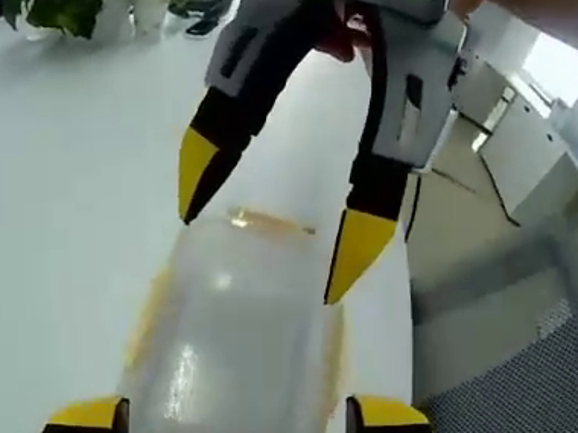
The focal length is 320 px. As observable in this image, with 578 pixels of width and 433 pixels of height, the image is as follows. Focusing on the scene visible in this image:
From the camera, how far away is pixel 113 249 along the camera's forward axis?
0.24 metres

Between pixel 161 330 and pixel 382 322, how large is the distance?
0.19m

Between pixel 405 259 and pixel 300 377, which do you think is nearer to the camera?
pixel 300 377

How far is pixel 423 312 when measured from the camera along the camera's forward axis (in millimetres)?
305

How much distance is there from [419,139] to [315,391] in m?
0.19

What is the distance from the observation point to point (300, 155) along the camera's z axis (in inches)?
15.27

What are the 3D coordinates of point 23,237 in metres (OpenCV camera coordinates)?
(-0.237, 0.013, 0.217)

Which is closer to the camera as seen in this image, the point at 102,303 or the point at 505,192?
the point at 102,303

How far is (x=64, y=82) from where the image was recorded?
14.96 inches

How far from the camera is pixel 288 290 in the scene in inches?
10.44

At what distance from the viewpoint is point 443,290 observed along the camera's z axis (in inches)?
11.48

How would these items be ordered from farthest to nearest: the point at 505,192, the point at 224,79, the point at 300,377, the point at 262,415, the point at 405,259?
the point at 505,192, the point at 405,259, the point at 300,377, the point at 262,415, the point at 224,79

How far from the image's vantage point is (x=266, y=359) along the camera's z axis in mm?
223

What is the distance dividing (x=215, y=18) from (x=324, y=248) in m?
0.63

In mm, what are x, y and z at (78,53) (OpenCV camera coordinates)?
(-375, -319, 449)

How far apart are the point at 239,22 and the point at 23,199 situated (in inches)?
10.82

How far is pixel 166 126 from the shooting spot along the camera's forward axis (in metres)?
0.36
